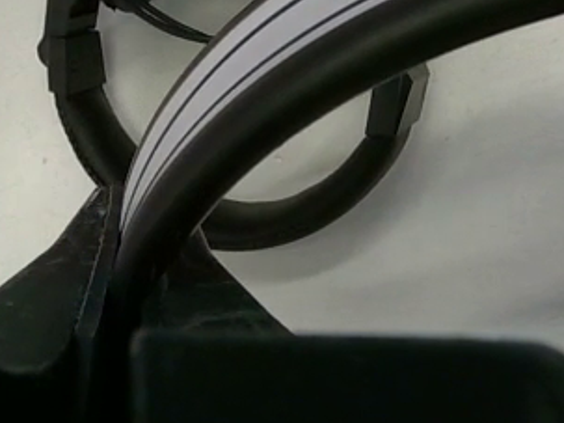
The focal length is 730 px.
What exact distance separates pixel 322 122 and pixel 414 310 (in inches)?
3.28

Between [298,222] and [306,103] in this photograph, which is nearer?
[306,103]

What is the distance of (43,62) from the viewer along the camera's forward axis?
1.028 ft

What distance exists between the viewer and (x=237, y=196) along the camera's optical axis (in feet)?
1.061

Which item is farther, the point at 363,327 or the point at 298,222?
the point at 363,327

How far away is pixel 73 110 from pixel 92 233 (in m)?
0.203

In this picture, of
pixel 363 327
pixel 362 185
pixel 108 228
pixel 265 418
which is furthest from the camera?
pixel 363 327

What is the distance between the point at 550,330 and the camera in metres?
0.293

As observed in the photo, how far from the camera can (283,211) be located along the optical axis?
0.933ft

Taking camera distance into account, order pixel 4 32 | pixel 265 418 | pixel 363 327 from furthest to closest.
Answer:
pixel 4 32, pixel 363 327, pixel 265 418

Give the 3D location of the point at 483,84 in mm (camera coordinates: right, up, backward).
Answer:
(75, 48, -285)

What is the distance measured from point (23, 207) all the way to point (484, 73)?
22.9 centimetres

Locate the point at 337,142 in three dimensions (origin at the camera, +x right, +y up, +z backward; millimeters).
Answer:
(22, 29, -305)

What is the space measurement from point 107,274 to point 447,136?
0.215m

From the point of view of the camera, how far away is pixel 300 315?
12.74 inches

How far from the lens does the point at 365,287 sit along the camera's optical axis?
0.313 meters

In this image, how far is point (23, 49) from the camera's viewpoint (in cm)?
35.0

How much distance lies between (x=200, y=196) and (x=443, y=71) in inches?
8.73

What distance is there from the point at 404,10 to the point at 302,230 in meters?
0.207

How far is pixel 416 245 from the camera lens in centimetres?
30.3

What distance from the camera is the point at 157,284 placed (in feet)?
0.314

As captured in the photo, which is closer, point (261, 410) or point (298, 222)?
point (261, 410)

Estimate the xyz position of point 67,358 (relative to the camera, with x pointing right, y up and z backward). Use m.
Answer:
(-0.020, -0.014, -0.068)
